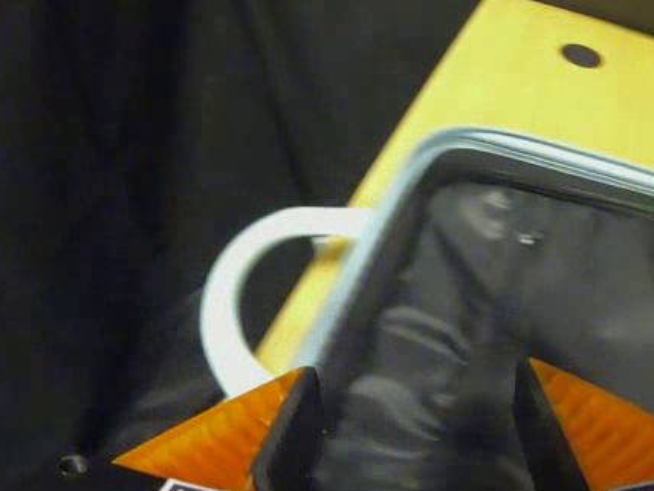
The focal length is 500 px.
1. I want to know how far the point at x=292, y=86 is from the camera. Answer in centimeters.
about 80.1cm
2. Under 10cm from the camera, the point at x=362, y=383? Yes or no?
no
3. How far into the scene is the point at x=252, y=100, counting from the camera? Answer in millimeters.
about 801mm
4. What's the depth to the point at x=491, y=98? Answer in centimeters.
about 43.1cm
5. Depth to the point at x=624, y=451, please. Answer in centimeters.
about 8.5cm
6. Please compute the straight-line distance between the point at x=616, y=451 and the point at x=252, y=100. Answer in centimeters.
about 81.2cm
